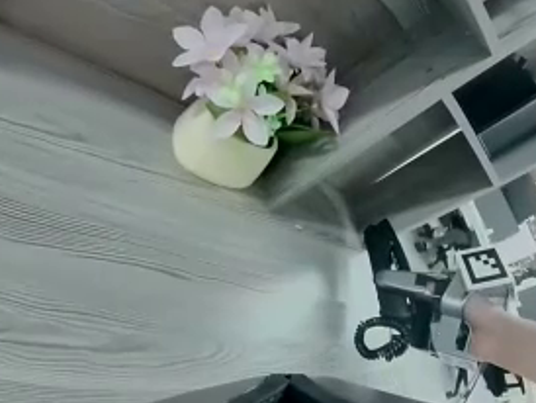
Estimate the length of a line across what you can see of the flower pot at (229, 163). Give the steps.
Physical size ≈ 12.0 cm
Edge pixels: (174, 125), (260, 171)
Apparent size = sqrt((260 - 174)^2 + (171 - 125)^2) = 98 px
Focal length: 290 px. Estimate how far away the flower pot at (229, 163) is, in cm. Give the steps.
Depth = focal length * physical size / apparent size = 290 * 12.0 / 98 = 35.5 cm
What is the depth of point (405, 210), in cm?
53.9
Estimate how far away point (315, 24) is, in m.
0.316
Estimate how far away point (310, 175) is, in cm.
37.7
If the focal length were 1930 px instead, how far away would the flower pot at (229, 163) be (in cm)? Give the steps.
Depth = focal length * physical size / apparent size = 1930 * 12.0 / 98 = 236.3 cm
